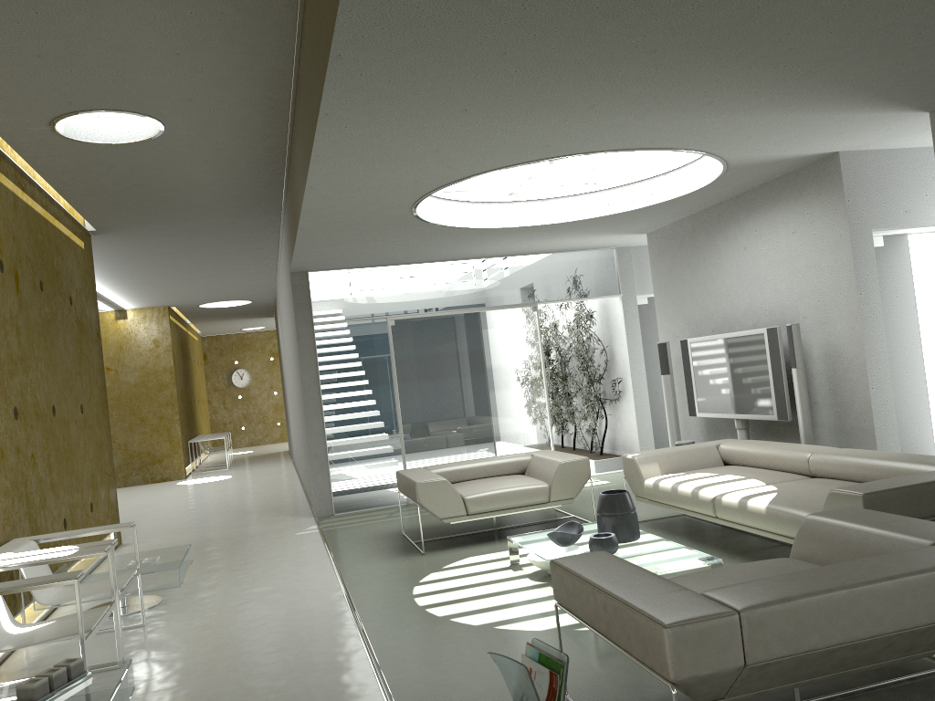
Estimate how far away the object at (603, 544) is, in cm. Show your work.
Edge pixels: (588, 543), (618, 543)
True size ≈ 17.9 cm
Size in the image = 618 − 588 = 30 px
Focal length ≈ 810 px
Distance from the camera = focal length × true size ÷ size in the image = 810 × 17.9 ÷ 30 = 483.3 cm
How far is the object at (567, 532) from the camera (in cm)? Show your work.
Edge pixels: (554, 543), (582, 525)
True size ≈ 21.4 cm
Size in the image = √((582 − 554)² + (543 − 525)²) = 33 px
Distance from the camera = focal length × true size ÷ size in the image = 810 × 21.4 ÷ 33 = 525.3 cm
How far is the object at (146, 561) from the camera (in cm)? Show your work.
Edge pixels: (127, 565), (159, 562)
True size ≈ 22.4 cm
Size in the image = √((159 − 127)² + (565 − 562)²) = 32 px
Distance from the camera = focal length × true size ÷ size in the image = 810 × 22.4 ÷ 32 = 567.0 cm
